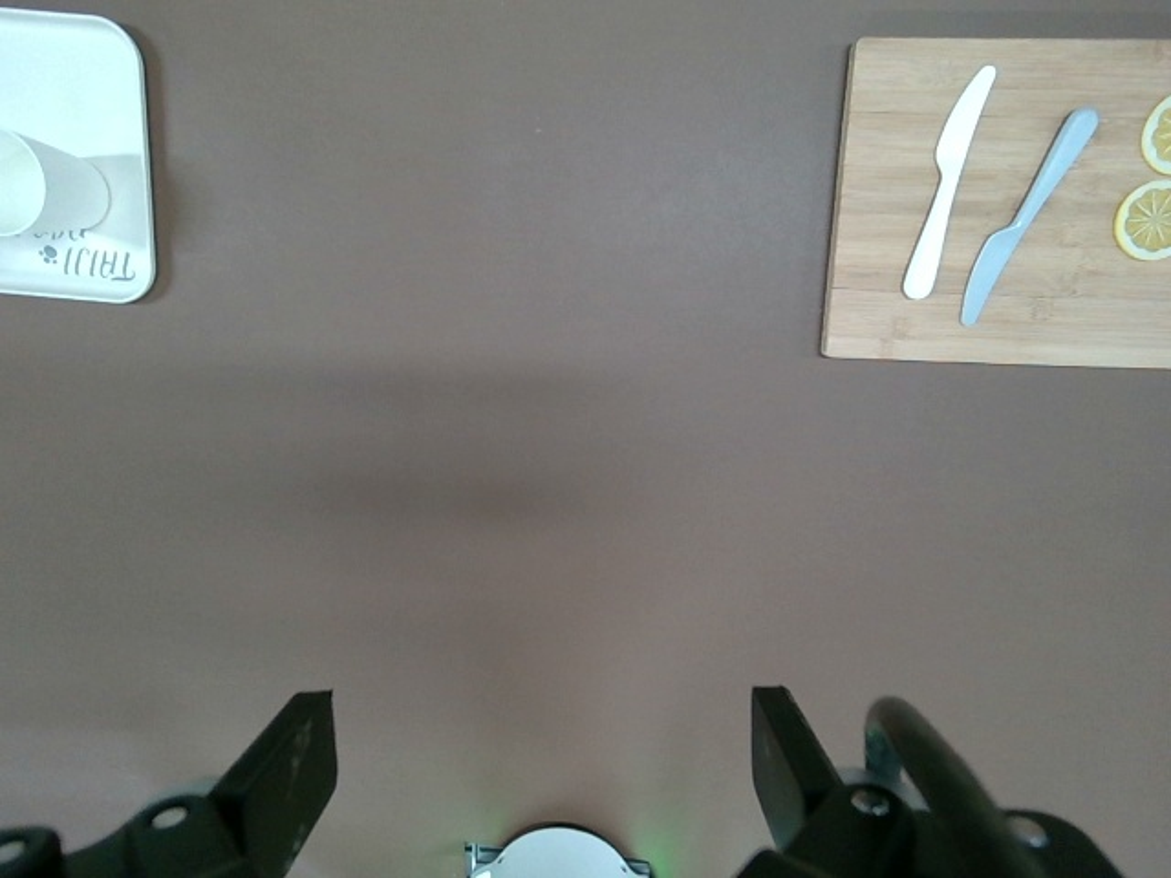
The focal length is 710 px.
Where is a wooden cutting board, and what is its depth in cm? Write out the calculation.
Position in the image: (998, 202)
Endpoints: (995, 39), (995, 363)
Span in the image = 363 - 39 = 324 px
Physical span ~ 24.4 cm
Distance = focal length * physical span / span in the image = 710 * 24.4 / 324 = 53.5 cm
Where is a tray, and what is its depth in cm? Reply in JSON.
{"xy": [110, 74], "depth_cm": 56.3}
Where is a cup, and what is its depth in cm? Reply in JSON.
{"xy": [37, 182], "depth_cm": 51.0}
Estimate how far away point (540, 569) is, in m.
0.646
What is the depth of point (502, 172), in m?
0.570
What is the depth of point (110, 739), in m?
0.711
